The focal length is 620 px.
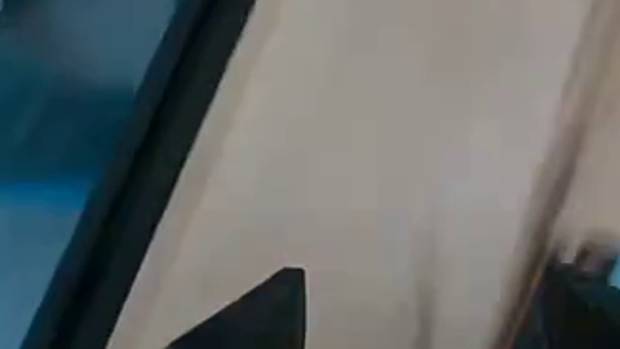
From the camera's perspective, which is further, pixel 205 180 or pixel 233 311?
pixel 205 180

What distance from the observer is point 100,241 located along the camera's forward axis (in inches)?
6.72

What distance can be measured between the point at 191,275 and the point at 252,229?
0.020 m

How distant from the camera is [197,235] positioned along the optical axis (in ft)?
0.562

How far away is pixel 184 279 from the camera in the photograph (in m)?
0.169

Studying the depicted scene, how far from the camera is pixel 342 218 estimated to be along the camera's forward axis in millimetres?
173

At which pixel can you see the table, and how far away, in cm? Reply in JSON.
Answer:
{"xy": [493, 130], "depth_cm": 17.8}

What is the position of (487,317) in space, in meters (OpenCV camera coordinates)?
(0.050, 0.040, 0.169)

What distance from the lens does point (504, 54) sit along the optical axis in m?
0.182

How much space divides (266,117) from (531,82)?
0.261 ft

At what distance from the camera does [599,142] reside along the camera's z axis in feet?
0.587

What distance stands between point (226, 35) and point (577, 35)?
4.17 inches

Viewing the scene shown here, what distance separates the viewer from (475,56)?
0.182 metres

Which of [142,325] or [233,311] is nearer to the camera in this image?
[233,311]

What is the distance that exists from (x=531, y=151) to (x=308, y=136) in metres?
0.066

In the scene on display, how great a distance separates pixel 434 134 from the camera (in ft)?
0.583

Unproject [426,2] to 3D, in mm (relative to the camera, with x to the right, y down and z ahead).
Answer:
(35, -52, 184)

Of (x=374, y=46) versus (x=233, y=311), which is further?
(x=374, y=46)
